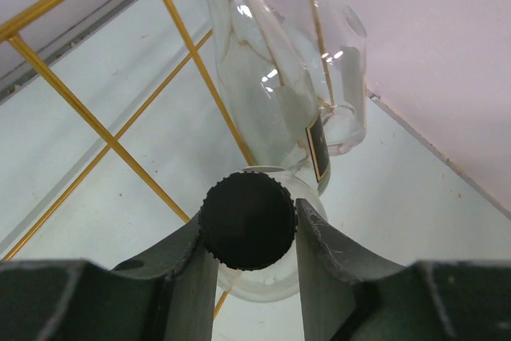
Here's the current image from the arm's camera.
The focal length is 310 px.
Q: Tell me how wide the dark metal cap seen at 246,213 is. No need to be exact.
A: I'd put it at 3cm.
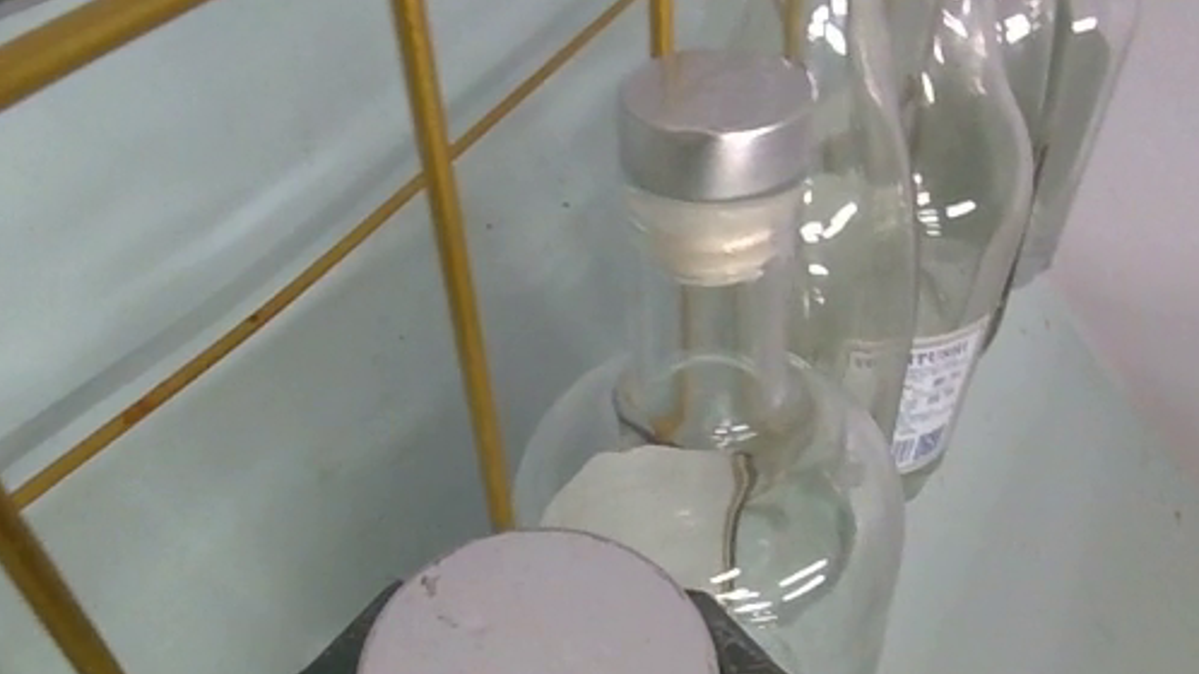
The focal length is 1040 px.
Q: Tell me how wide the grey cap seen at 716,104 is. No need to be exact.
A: I'd put it at 3cm.
